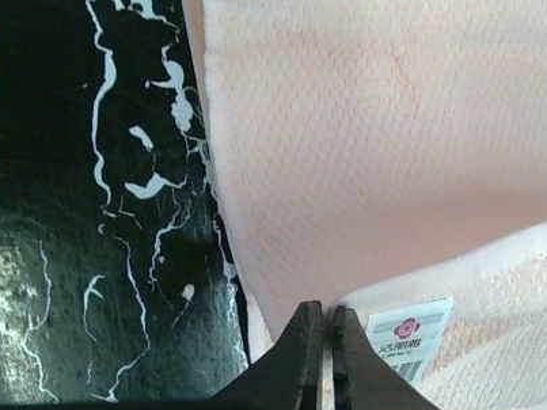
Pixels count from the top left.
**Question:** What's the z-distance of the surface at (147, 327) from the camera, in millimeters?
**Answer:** That's 232 mm.

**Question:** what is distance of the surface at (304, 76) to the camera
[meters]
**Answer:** Depth: 0.24 m.

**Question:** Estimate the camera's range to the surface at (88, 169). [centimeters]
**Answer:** It's 23 cm away.

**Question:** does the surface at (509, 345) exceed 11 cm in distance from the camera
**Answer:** yes

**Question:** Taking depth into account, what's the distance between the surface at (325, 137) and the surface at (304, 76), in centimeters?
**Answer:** 3 cm or so.

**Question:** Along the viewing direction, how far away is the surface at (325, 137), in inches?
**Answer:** Somewhere near 10 in.

